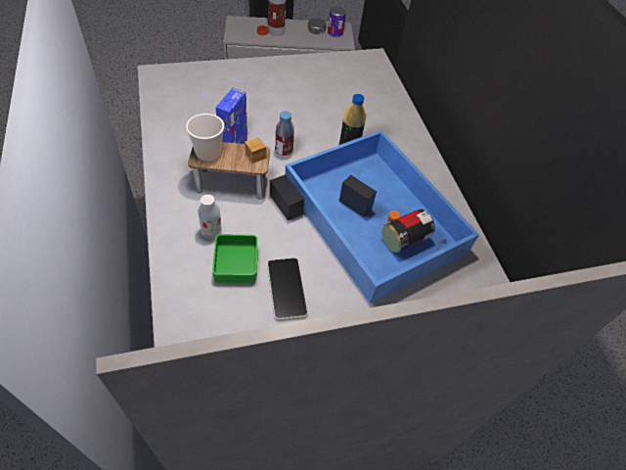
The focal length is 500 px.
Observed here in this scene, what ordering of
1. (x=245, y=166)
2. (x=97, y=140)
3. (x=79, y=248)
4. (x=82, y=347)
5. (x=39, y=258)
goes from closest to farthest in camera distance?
(x=39, y=258)
(x=82, y=347)
(x=79, y=248)
(x=245, y=166)
(x=97, y=140)

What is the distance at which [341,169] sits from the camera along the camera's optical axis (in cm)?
135.3

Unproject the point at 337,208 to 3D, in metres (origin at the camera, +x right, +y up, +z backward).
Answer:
(0.064, 0.069, -1.271)

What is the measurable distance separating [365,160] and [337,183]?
12.4cm

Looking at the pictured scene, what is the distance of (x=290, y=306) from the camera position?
108.5 centimetres

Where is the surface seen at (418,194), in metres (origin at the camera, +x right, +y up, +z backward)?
(0.276, 0.107, -1.303)

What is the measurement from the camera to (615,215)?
3.058 feet

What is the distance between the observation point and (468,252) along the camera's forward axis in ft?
3.994

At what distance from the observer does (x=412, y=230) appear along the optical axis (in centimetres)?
116.0

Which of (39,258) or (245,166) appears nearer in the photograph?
(39,258)

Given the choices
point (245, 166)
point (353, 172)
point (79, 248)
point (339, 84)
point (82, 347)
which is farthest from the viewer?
point (339, 84)

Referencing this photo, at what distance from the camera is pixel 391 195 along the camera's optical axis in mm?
1313

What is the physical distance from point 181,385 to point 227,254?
518 millimetres

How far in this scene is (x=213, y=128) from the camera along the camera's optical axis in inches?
47.08

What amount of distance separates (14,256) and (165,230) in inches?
19.21

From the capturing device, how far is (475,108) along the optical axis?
1336 mm

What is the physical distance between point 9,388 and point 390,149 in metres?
1.016

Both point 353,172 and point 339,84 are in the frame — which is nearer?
point 353,172

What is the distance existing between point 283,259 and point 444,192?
0.494 meters

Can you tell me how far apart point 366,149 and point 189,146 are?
19.19 inches

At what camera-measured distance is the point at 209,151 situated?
1166 millimetres

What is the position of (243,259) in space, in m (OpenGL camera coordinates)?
(-0.163, -0.058, -1.154)
